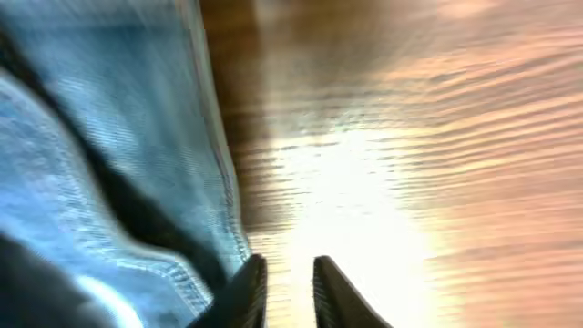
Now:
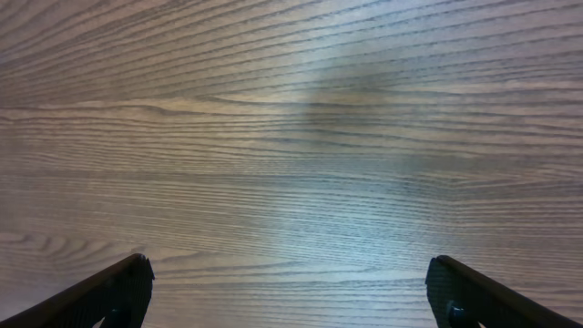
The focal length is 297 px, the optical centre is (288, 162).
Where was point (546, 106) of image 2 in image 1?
out of view
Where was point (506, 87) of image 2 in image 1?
out of view
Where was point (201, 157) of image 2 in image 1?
out of view
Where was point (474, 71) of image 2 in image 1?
out of view
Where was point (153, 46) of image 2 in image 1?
out of view
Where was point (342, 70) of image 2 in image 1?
out of view
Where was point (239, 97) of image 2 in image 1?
out of view
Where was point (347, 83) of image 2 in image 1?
out of view
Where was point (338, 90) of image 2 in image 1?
out of view
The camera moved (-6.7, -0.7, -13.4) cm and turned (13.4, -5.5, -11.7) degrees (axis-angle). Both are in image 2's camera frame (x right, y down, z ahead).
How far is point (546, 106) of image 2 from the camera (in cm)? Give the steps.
Match in image 1: out of view, so can't triangulate
Depth ≈ 20.1 cm
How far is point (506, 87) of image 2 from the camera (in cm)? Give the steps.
Match in image 1: out of view, so can't triangulate
Depth ≈ 20.3 cm
